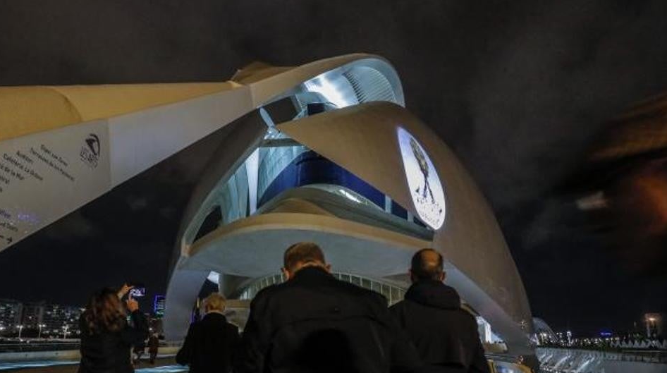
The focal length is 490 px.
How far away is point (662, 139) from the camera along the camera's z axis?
1008mm

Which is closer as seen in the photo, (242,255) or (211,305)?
(211,305)

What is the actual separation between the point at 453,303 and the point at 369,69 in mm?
24743

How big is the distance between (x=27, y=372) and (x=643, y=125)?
14.1 meters

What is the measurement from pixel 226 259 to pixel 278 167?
7.80m

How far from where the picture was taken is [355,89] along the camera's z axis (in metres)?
27.4

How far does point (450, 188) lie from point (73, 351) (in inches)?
709

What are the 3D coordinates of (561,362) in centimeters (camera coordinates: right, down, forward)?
(1632, 1262, 3458)

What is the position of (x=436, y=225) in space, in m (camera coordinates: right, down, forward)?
(3.93, 1.51, 18.63)

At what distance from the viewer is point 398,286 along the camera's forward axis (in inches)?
950

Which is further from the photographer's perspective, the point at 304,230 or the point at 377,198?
the point at 377,198

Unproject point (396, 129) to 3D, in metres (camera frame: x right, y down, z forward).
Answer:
(2.71, -2.45, 21.17)

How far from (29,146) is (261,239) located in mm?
13709

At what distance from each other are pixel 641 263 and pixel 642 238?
2.1 inches

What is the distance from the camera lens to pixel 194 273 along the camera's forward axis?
22.9 metres

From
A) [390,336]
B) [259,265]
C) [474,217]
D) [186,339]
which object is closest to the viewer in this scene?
[390,336]

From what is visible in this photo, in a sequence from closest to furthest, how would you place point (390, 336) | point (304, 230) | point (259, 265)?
point (390, 336) → point (304, 230) → point (259, 265)

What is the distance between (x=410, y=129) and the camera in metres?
23.1

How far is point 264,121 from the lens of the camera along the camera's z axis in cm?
1974

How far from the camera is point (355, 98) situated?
27778 millimetres

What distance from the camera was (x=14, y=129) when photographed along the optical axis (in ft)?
9.64

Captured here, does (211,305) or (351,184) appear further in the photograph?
(351,184)

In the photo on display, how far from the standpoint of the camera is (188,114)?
19.7 feet
